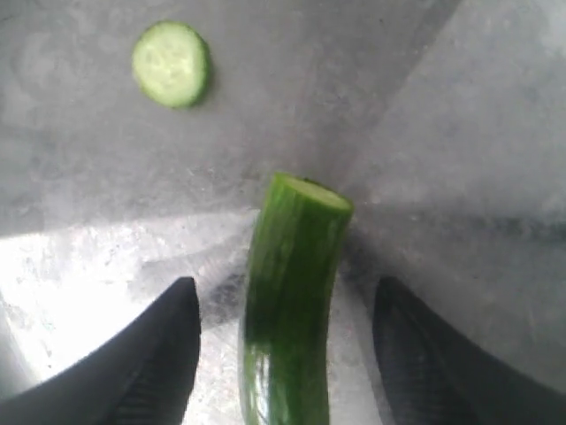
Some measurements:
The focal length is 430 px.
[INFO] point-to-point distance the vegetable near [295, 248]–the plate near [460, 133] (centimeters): 6.5
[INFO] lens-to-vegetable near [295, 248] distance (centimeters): 11.1
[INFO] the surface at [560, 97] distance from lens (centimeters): 13.5
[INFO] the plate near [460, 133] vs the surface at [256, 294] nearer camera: surface at [256, 294]
